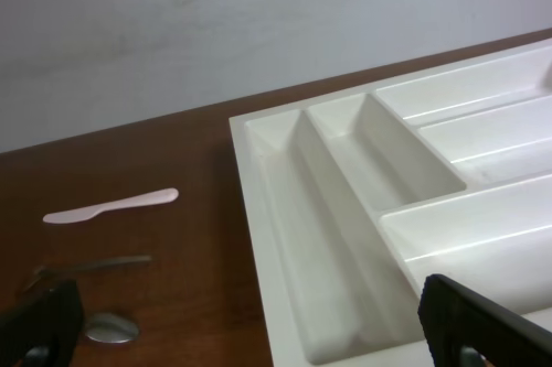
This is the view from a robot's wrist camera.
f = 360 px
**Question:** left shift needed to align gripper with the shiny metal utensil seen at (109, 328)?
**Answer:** yes

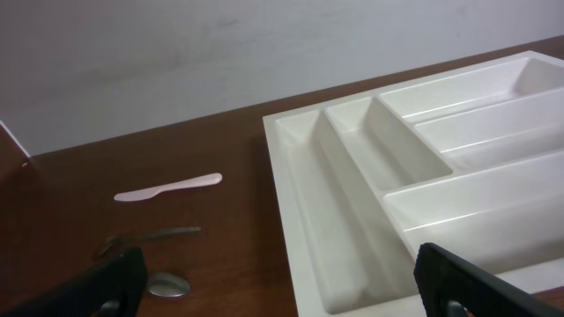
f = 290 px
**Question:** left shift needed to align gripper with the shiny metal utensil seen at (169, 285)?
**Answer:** yes

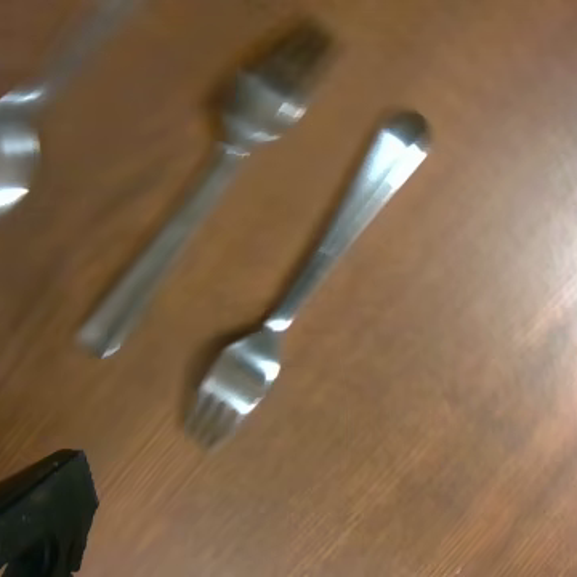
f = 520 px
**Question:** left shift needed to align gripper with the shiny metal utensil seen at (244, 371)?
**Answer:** yes

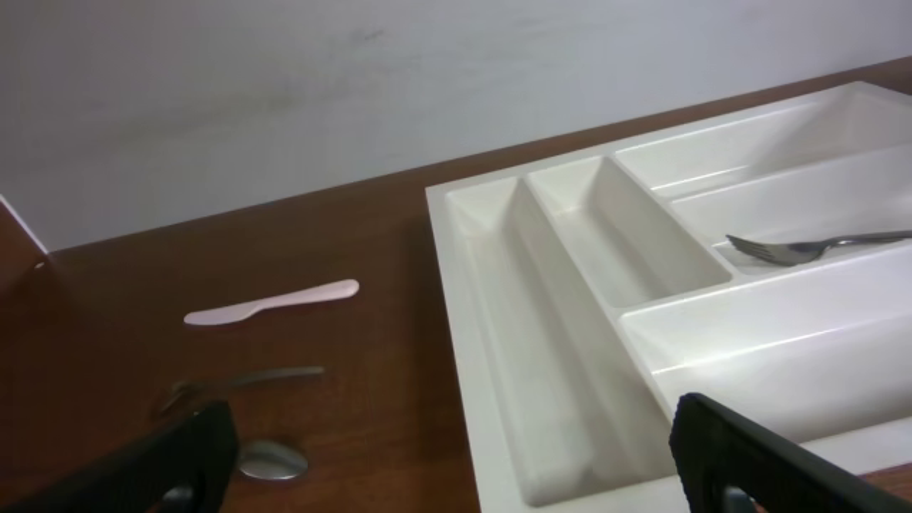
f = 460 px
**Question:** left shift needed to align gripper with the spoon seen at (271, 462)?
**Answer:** yes

